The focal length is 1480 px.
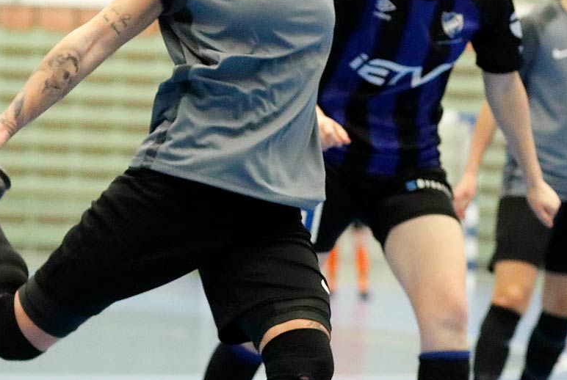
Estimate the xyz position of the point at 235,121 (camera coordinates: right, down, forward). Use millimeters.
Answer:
(-104, -150, 3274)

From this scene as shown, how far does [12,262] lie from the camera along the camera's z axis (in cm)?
371

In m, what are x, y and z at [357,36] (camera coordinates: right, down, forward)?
(0.22, -0.45, 4.38)

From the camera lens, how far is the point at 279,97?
10.8 ft

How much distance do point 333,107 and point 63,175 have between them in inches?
560

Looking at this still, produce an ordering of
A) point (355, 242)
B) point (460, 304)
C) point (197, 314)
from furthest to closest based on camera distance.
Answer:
point (355, 242) > point (197, 314) > point (460, 304)

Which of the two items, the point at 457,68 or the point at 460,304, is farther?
the point at 457,68

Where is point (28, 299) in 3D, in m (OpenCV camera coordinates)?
(-0.58, 0.25, 3.46)

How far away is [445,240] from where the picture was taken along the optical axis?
14.0ft

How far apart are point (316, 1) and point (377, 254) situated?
1432cm

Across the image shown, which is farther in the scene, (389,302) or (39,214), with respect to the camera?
(39,214)

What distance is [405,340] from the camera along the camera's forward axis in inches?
401

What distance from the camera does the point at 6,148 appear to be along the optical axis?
1873cm

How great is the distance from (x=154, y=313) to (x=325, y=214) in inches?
300

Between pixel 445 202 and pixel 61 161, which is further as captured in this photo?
pixel 61 161

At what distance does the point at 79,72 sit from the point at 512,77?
161 centimetres

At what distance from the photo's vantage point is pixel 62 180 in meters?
18.4

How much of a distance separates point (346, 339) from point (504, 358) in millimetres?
4112

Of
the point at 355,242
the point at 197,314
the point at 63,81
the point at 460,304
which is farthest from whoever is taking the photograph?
the point at 355,242

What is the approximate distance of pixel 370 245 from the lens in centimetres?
1709

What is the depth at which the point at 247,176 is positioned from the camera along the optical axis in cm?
326

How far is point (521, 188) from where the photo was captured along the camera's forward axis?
19.2 ft

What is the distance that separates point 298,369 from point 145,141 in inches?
25.4
